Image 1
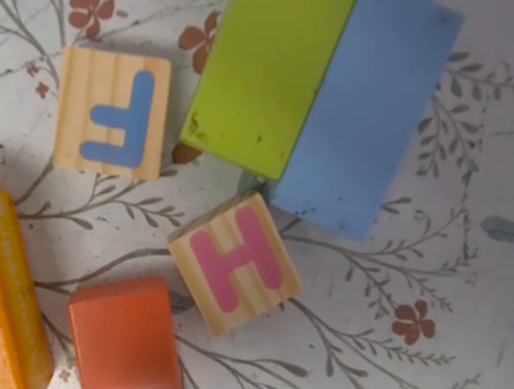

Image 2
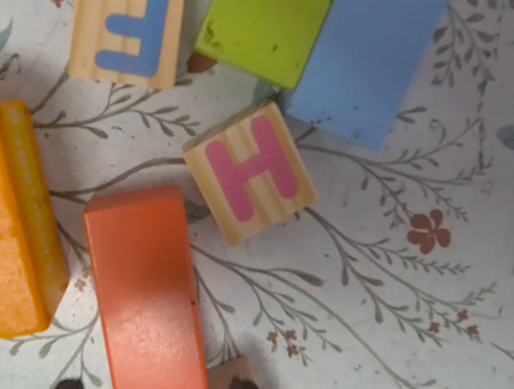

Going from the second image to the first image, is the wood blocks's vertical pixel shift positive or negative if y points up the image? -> negative
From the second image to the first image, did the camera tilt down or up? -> up
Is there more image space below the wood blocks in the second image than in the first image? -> yes
